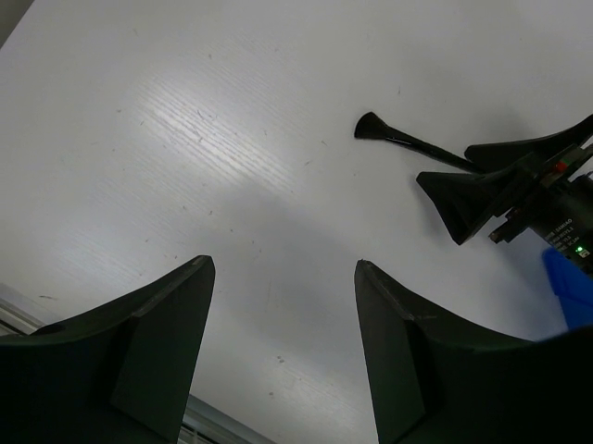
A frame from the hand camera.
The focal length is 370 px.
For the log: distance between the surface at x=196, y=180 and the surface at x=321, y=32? 192 mm
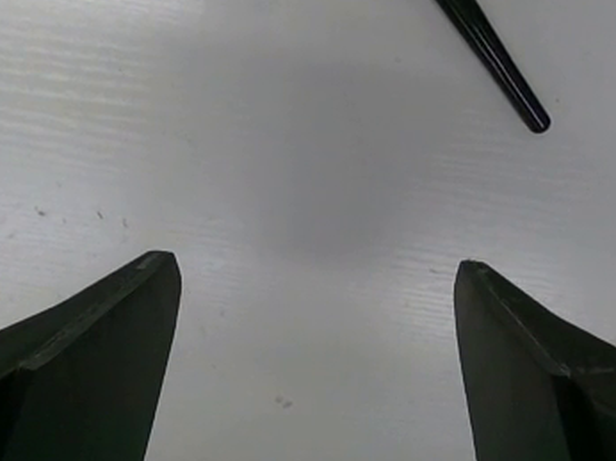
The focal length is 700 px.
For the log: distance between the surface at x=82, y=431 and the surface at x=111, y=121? 217 mm
